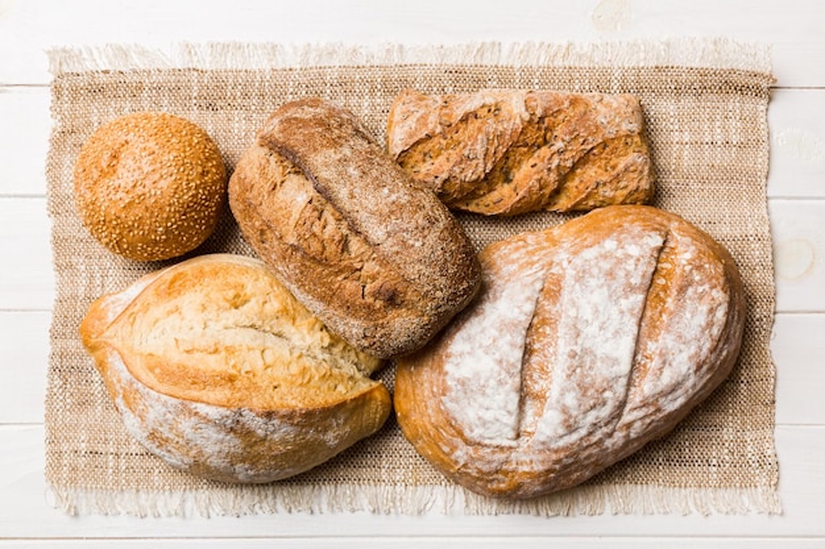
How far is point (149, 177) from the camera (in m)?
1.04
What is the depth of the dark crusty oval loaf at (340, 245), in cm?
101.9
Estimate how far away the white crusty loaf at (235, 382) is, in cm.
104.4
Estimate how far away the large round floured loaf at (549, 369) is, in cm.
104.4
